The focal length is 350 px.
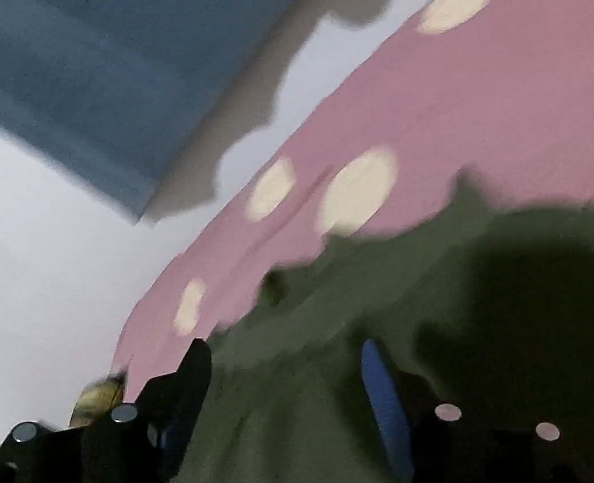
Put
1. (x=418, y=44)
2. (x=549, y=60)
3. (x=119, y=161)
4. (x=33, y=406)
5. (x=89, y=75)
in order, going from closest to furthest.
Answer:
(x=549, y=60) → (x=418, y=44) → (x=89, y=75) → (x=119, y=161) → (x=33, y=406)

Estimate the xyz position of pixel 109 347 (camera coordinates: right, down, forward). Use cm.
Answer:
(-76.5, 42.6, 125.4)

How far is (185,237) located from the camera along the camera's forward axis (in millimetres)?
1041

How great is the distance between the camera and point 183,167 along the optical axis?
830 mm

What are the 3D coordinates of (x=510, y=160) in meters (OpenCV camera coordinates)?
(0.182, -0.071, 0.259)

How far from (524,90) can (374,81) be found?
0.227 metres

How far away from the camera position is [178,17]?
0.505 metres

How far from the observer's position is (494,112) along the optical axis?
0.285 meters

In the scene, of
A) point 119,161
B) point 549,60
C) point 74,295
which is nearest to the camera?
point 549,60

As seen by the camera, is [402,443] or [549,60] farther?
[549,60]

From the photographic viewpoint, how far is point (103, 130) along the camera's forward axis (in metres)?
0.660

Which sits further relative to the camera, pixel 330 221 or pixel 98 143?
pixel 98 143

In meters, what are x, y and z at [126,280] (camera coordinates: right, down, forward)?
(-0.641, 0.141, 1.225)

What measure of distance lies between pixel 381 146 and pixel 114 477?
399 millimetres

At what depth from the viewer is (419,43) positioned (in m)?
0.399

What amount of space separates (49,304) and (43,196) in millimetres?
489

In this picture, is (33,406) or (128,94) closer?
(128,94)

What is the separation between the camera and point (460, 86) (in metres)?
0.326

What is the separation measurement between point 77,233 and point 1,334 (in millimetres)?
522

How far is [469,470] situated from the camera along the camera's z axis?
6.2cm

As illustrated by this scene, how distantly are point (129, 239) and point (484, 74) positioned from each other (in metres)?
1.073

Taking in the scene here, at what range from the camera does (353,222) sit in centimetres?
38.5

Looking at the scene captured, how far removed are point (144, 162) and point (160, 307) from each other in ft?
1.134
